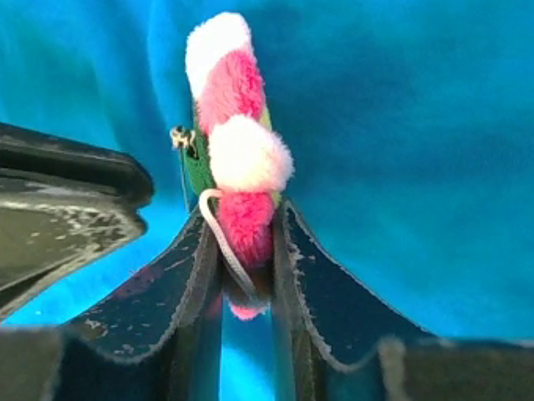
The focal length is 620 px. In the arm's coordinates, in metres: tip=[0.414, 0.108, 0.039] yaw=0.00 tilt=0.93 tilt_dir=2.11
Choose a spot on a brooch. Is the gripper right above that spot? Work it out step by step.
Brooch: pixel (234, 147)
Going straight down, the gripper lands at: (289, 197)
Gap right in the picture ≈ 0.015 m (measured in the arm's xy plane; from this camera angle, the point appears left of the landing spot)
Gap up in the picture ≈ 0.020 m
Picture right, in the arm's axes = (cos(yaw), sin(yaw)) = (cos(0.00), sin(0.00)) = (1.000, 0.000)
Picture up, in the arm's axes = (-sin(yaw), cos(yaw)) = (0.000, 1.000)
Move = gap right * picture right + gap up * picture up = 0.015 * (1.000, 0.000) + 0.020 * (0.000, 1.000) = (0.015, 0.020) m
New position = tip + move = (0.414, 0.108) + (0.015, 0.020) = (0.429, 0.128) m
Distance to move = sqrt(0.015^2 + 0.020^2) = 0.025 m
Lined up (within 0.02 m)? 0.025 >= 0.02, so no
